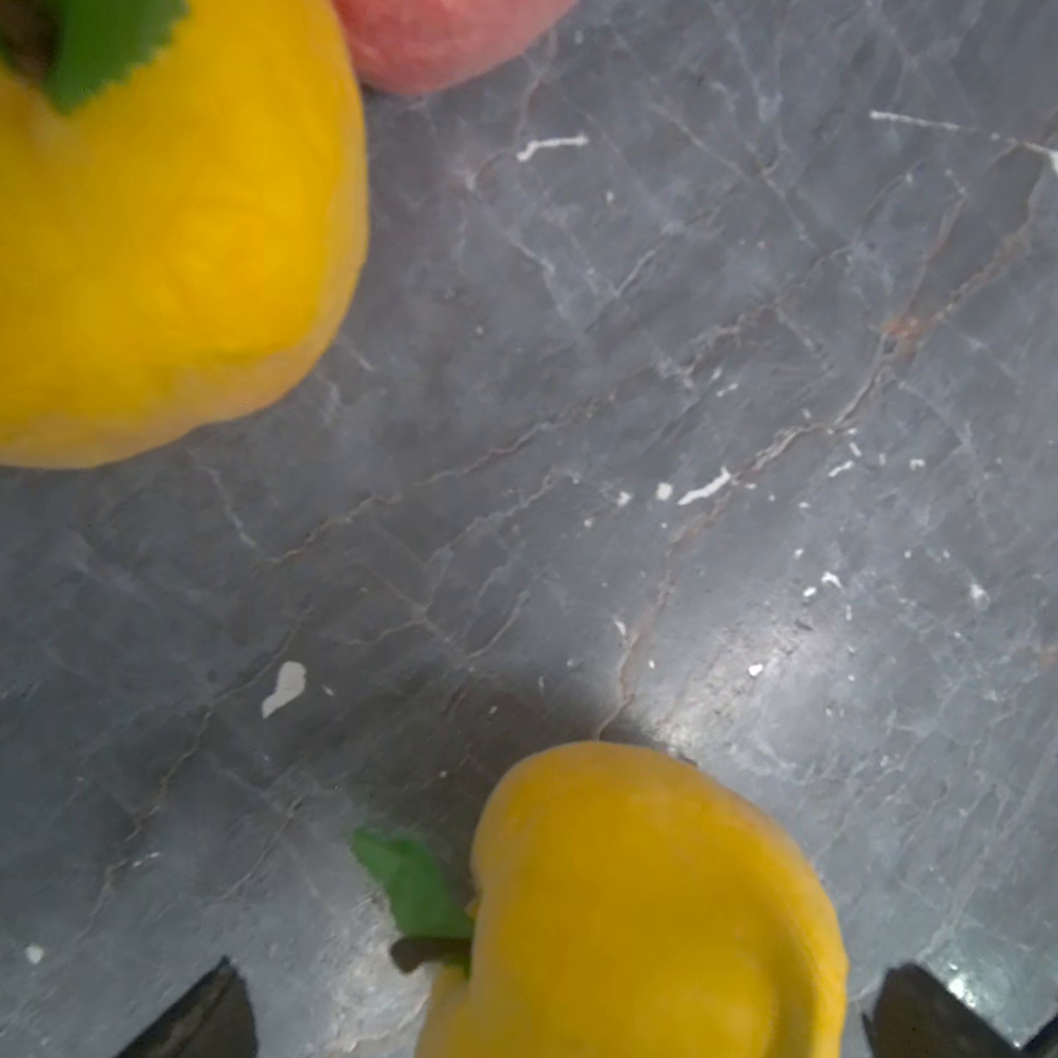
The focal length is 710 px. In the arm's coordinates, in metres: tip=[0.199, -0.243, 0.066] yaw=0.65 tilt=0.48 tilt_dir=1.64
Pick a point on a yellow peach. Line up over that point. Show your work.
Yellow peach: at (632, 1009)
Spot straight below the gripper: (560, 998)
Error right in the picture ≈ 0.008 m
Error up in the picture ≈ 0.001 m
Picture right, in the arm's axes = (cos(yaw), sin(yaw)) = (cos(0.65), sin(0.65)) = (0.796, 0.605)
Picture up, in the arm's axes = (-sin(yaw), cos(yaw)) = (-0.605, 0.796)
Move = error right × picture right + error up × picture up = 0.008 × (0.796, 0.605) + 0.001 × (-0.605, 0.796) = (0.006, 0.006) m
Goal = tip + move = (0.199, -0.243) + (0.006, 0.006) = (0.205, -0.237) m
Distance to move = √(0.006² + 0.006²) = 0.008 m
Lined up to begin with (within 0.02 m)? 0.008 < 0.02, so yes
